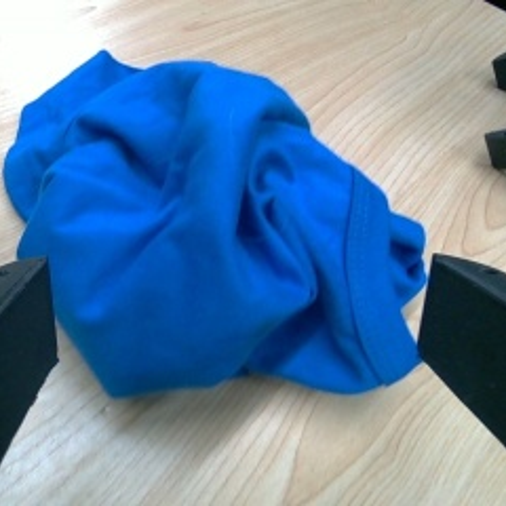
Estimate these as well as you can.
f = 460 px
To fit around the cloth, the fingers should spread 14.7 centimeters.
